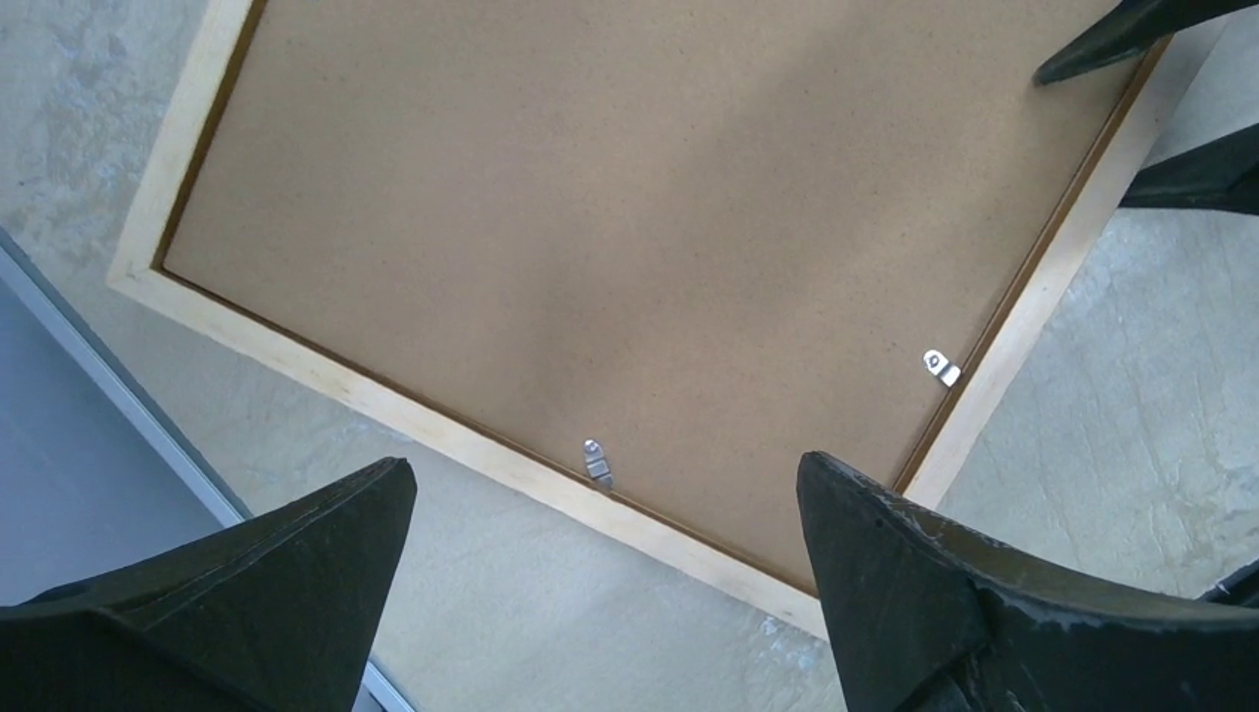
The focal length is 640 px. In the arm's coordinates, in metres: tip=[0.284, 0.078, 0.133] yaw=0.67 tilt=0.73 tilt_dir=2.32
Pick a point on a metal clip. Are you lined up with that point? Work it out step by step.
Metal clip: pixel (596, 463)
Going straight down, the gripper lands at: (640, 392)
Error right in the picture ≈ -0.018 m
Error up in the picture ≈ -0.031 m
Picture right, in the arm's axes = (cos(yaw), sin(yaw)) = (cos(0.67), sin(0.67)) = (0.784, 0.621)
Picture up, in the arm's axes = (-sin(yaw), cos(yaw)) = (-0.621, 0.784)
Move = error right × picture right + error up × picture up = -0.018 × (0.784, 0.621) + (-0.031) × (-0.621, 0.784) = (0.005, -0.035) m
Target = tip + move = (0.284, 0.078) + (0.005, -0.035) = (0.289, 0.043) m
Distance to move = √(0.005² + (-0.035)²) = 0.035 m
Lined up (within 0.02 m)? 0.035 ≥ 0.02, so no
